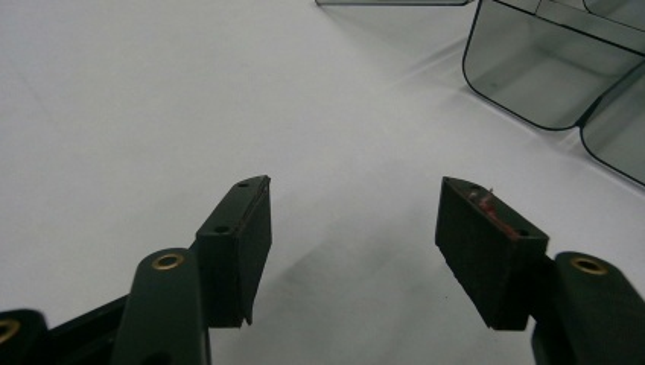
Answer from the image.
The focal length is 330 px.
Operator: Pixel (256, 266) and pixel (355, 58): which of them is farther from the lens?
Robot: The more distant is pixel (355, 58).
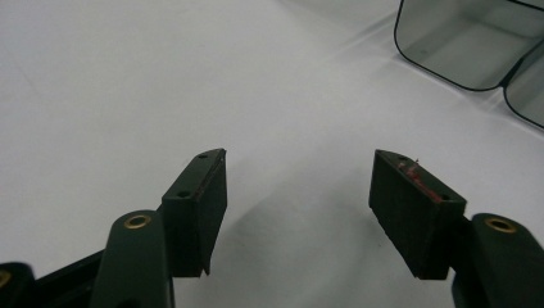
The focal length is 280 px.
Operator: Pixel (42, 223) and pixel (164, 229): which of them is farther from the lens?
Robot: The more distant is pixel (42, 223).
